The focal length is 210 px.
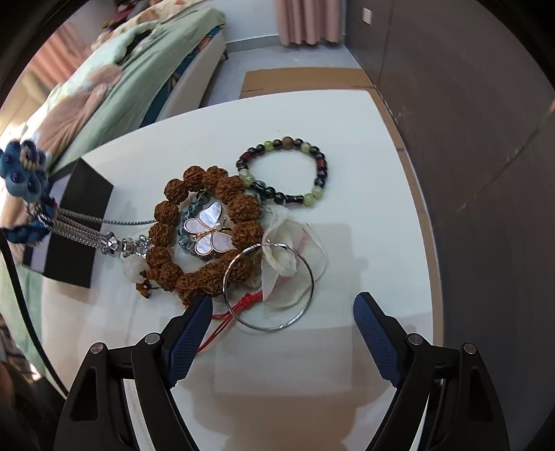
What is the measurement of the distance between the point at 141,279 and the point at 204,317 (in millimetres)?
53

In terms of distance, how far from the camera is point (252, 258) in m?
0.119

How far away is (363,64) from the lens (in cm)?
82.8

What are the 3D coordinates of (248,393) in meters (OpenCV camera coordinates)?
(-0.020, 0.096, 0.106)

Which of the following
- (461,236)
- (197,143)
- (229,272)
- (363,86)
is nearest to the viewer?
(229,272)

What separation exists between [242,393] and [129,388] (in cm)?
10.5

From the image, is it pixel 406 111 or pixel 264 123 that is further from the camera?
pixel 406 111

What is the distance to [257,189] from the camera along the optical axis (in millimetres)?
139

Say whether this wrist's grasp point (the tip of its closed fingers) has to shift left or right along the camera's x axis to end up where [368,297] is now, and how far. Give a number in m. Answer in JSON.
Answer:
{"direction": "right", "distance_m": 0.046}

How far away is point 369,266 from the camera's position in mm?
122

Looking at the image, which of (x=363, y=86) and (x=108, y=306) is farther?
(x=363, y=86)

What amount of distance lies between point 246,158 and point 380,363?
156 mm

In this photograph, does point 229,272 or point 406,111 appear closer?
point 229,272

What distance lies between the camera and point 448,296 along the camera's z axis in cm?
45.7

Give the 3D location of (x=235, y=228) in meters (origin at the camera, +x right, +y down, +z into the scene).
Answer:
(-0.026, -0.006, 0.121)

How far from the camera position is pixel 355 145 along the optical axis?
151mm

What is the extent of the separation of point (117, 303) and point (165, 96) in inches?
25.92

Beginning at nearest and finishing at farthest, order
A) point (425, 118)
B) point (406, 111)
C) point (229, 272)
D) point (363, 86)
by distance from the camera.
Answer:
point (229, 272)
point (425, 118)
point (406, 111)
point (363, 86)

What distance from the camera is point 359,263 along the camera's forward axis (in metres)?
0.124

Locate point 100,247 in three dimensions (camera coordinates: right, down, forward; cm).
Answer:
(-17.2, 0.8, 15.0)

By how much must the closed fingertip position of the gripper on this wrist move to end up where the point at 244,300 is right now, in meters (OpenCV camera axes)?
(-0.022, 0.000, -0.009)

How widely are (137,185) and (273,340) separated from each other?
0.184m

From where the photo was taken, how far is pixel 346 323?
0.374 ft

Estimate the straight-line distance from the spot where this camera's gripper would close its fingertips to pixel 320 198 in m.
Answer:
0.070

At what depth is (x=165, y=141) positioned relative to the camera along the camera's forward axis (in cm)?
18.5

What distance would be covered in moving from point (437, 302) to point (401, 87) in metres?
0.770

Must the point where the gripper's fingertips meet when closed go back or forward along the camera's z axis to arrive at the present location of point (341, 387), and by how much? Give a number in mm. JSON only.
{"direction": "back", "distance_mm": 28}
